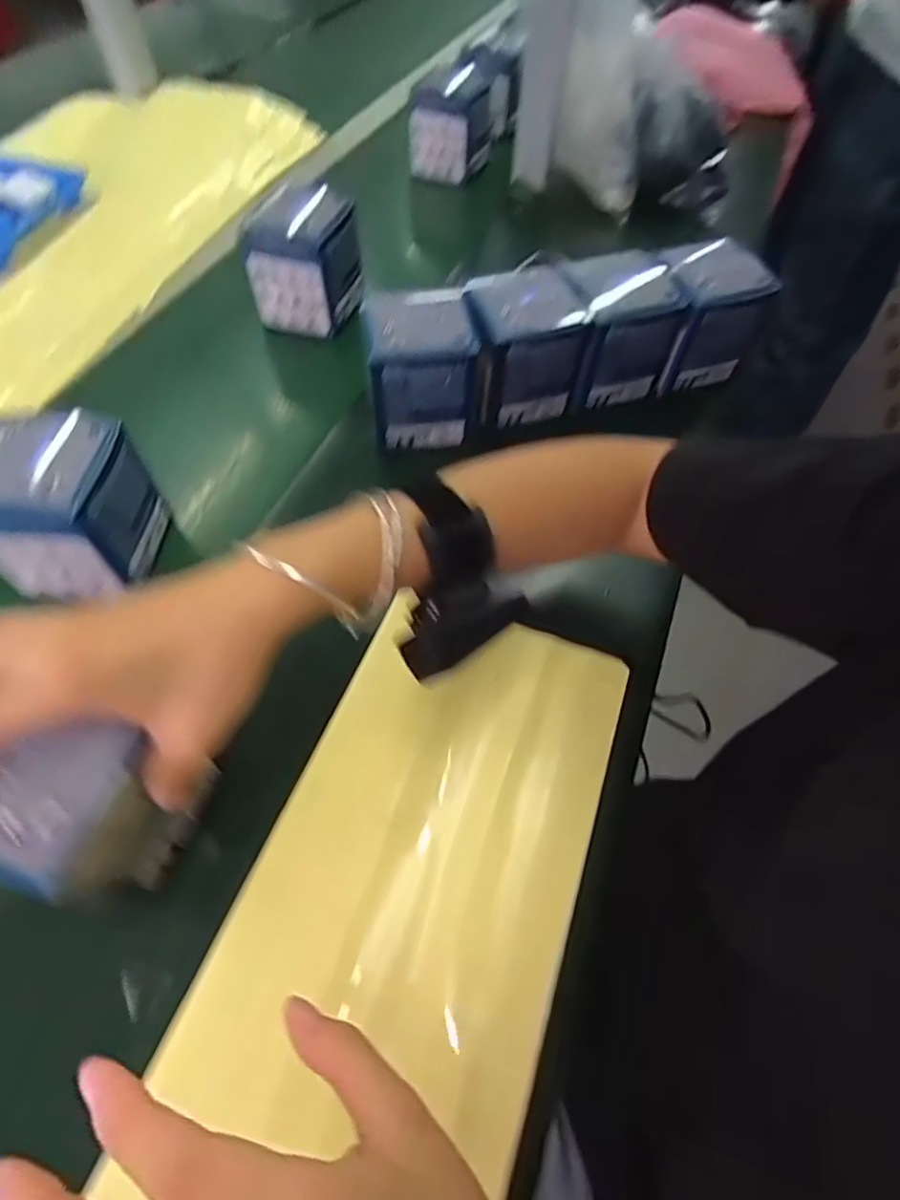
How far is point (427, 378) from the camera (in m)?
0.414
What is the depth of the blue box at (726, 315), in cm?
50.8
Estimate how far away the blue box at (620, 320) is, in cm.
49.3
